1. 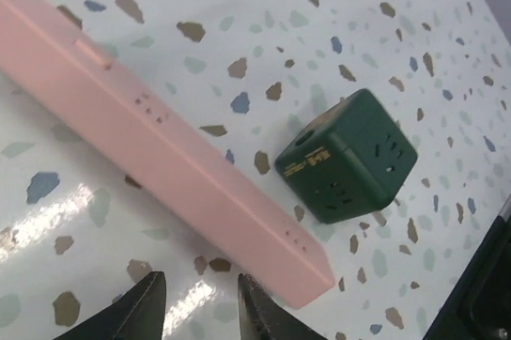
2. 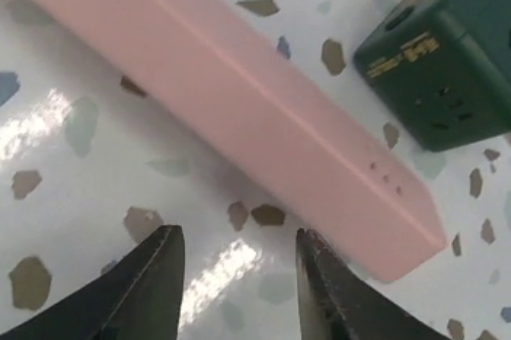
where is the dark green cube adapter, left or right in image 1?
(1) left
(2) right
(2)

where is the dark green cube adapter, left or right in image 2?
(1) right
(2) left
(1)

